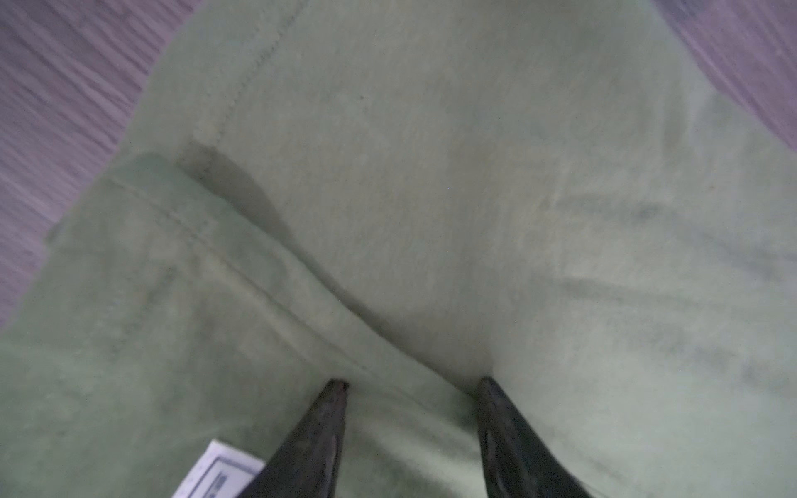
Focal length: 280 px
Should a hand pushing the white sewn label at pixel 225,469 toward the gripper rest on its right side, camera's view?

No.

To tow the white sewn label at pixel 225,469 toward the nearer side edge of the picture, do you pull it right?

No.

